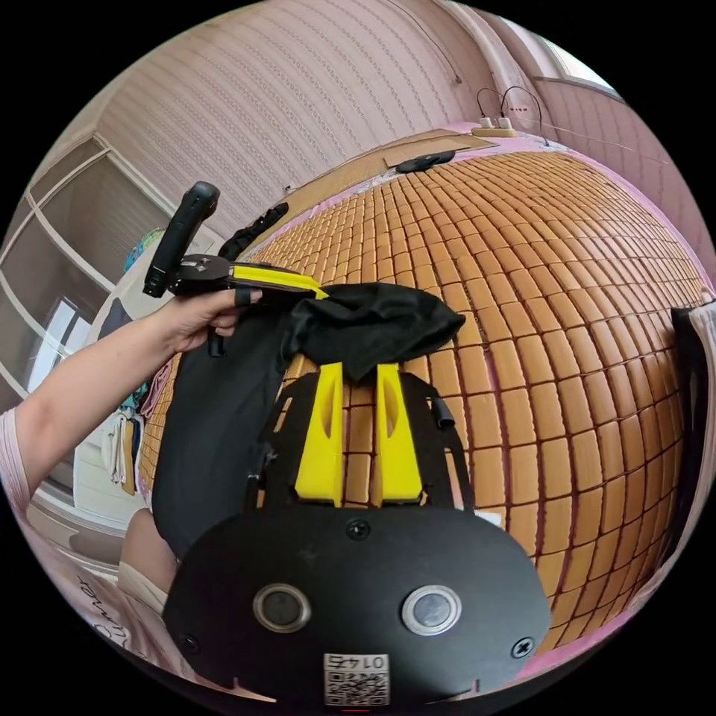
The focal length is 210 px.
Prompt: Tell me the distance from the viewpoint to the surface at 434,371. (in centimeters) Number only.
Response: 16.0

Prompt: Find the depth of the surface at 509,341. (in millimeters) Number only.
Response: 138

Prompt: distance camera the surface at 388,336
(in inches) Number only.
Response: 7.1

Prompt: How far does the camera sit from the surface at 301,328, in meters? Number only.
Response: 0.228

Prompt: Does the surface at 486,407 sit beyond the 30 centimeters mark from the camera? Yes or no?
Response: no

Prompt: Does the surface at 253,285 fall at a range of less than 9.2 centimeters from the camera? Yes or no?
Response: no

